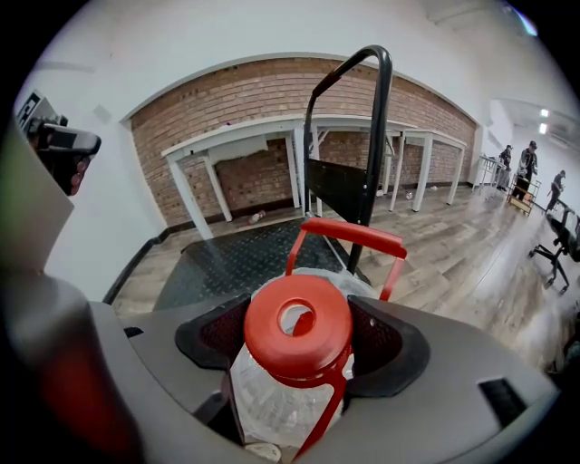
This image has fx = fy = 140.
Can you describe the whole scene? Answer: In a bright room with white walls and a wood-look floor, a grey gripper with black fingertips is at a clear container with a red top. Behind it are a black platform cart and white tables along a brick wall section. A few people and a black office chair are off to the right.
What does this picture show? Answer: A gripper holds a red-topped clear container with a red handle in a room with a brick wall panel, white tables and a black platform cart.
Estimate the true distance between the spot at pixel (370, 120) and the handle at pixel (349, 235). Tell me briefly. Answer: Approximately 89.1 cm.
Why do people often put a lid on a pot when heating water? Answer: A lid traps heat, so the water boils faster.
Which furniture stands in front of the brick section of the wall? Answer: White tables stand in front of the brick section.
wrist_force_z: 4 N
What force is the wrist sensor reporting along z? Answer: 4 N
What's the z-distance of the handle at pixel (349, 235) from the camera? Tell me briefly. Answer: 11.6 cm.
